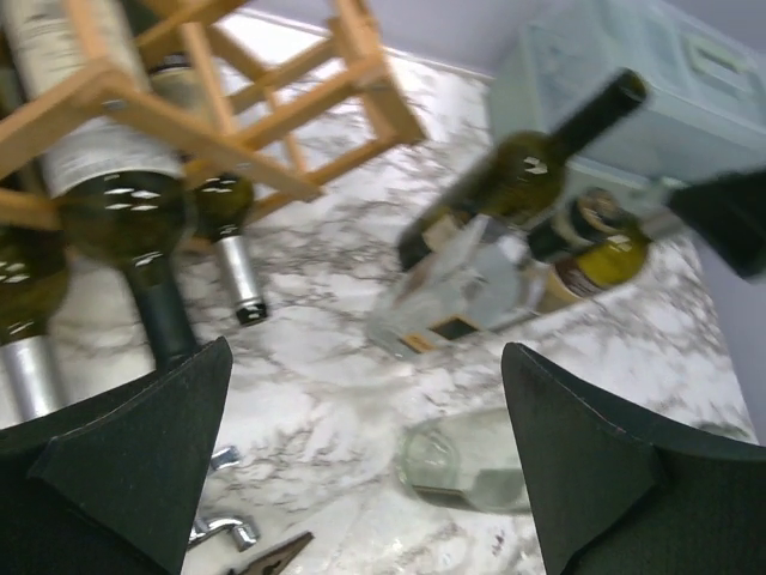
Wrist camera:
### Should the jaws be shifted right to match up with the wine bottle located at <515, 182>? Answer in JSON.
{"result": true}

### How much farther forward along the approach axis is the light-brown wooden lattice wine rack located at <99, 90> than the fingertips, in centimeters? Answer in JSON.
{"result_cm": 12.6}

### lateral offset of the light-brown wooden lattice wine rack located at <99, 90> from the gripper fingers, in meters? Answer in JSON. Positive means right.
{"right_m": -0.124}

